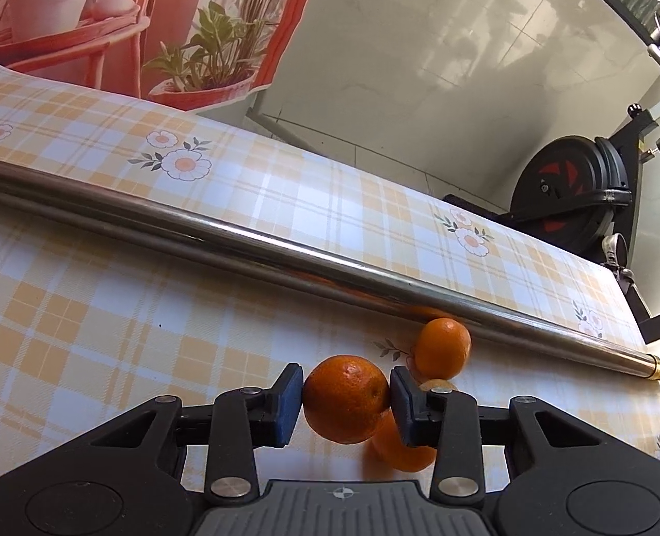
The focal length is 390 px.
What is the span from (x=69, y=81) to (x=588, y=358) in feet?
2.568

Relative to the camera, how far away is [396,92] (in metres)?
1.190

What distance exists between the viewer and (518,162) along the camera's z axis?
4.450ft

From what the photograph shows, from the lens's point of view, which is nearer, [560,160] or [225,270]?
[225,270]

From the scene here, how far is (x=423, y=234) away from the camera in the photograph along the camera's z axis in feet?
1.087

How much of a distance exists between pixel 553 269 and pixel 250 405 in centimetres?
41.0

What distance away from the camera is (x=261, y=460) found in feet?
0.545

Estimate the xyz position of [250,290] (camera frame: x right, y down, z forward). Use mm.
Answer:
(-47, 13, 225)

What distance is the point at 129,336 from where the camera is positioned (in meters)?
0.178

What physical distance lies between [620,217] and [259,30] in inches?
41.80

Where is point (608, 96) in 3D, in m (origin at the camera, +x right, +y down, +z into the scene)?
(1.034, -0.662, 1.064)

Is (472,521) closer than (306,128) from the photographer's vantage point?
Yes

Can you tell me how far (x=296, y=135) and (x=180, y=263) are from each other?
3.570 feet

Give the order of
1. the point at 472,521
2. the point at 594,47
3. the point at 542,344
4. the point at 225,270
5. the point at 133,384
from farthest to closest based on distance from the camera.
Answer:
the point at 594,47
the point at 542,344
the point at 225,270
the point at 133,384
the point at 472,521

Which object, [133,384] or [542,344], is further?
[542,344]

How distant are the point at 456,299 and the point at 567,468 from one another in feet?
0.641

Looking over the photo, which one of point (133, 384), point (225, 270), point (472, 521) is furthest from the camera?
point (225, 270)

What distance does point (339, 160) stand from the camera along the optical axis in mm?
1254

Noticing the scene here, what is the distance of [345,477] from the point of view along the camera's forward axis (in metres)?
0.175

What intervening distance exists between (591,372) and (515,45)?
1.166 meters

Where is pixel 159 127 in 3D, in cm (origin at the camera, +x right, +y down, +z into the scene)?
(-14.6, -12.1, 29.2)

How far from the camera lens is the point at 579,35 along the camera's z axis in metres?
0.938

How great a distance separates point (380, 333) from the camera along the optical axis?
242 millimetres
